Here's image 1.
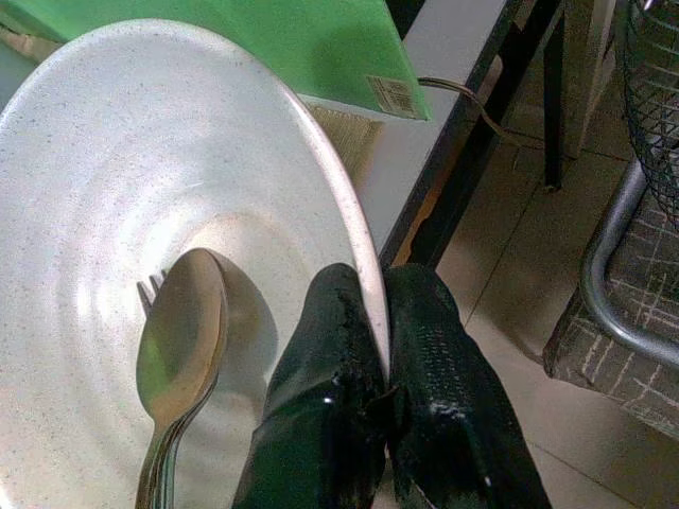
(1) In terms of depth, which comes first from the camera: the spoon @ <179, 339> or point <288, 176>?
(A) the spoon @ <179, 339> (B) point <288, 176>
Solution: B
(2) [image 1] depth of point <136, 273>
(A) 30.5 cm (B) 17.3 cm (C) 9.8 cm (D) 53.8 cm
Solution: B
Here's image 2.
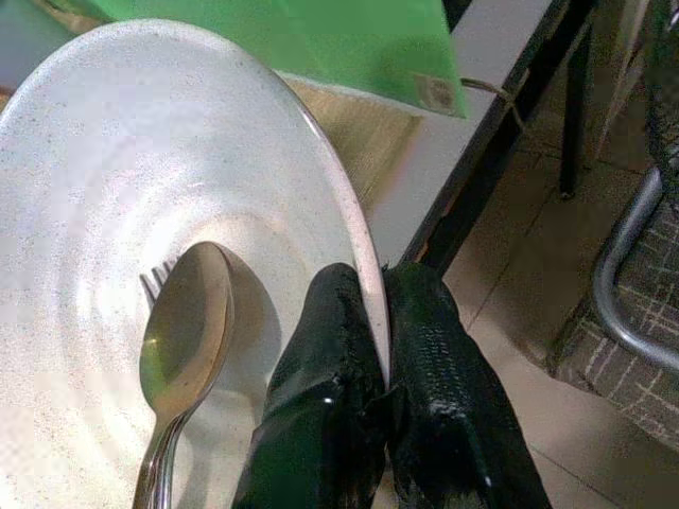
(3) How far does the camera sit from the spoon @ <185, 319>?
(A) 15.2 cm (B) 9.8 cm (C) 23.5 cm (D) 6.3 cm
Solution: A
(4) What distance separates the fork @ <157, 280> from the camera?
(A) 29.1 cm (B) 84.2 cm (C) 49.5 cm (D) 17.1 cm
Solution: D
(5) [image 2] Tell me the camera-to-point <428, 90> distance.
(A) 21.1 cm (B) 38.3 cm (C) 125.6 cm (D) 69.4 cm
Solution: A
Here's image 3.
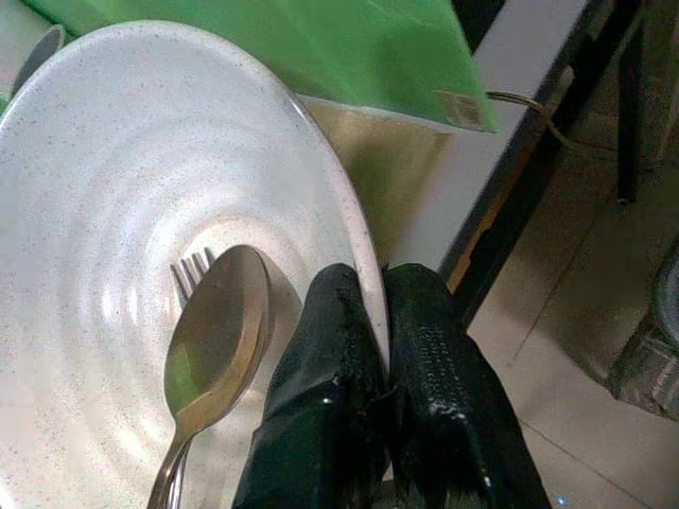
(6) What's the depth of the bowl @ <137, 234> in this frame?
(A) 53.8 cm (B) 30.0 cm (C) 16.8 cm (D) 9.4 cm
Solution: C
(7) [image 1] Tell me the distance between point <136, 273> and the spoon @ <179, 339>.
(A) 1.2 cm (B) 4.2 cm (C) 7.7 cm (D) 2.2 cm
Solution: B
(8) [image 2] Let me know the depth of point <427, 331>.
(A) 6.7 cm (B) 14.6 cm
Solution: A
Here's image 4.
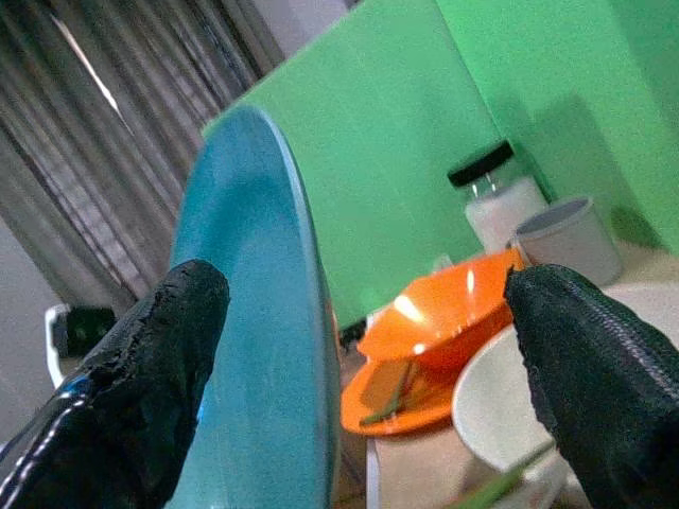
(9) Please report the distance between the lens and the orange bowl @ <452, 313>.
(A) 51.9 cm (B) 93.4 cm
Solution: A
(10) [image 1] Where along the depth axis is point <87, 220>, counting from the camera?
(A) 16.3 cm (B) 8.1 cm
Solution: A
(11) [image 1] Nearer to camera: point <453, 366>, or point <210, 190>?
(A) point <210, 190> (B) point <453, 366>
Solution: B
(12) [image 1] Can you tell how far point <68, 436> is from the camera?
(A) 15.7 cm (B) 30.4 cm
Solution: A
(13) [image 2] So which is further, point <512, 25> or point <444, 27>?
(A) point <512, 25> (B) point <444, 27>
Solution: A
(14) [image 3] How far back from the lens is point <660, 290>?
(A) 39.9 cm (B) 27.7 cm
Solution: A
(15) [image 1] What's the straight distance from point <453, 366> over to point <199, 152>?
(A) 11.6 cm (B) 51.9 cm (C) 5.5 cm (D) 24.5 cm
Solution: A
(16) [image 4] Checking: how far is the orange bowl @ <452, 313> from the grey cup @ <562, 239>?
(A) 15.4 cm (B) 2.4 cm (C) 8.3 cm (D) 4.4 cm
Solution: A
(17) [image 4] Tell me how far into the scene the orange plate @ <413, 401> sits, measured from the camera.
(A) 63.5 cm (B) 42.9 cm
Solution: B
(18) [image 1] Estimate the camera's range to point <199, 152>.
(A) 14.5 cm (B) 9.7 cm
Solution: A
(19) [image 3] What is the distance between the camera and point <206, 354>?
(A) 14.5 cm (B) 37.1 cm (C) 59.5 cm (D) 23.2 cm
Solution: A
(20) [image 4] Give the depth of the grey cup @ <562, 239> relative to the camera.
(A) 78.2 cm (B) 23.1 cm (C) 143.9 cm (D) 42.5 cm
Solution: D
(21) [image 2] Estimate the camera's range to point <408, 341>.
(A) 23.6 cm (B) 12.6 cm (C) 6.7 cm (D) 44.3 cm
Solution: C
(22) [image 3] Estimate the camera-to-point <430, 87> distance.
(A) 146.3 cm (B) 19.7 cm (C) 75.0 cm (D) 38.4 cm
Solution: B
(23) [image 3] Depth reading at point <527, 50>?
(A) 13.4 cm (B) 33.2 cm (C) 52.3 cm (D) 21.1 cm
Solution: D
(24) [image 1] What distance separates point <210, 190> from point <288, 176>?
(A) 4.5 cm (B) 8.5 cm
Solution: A
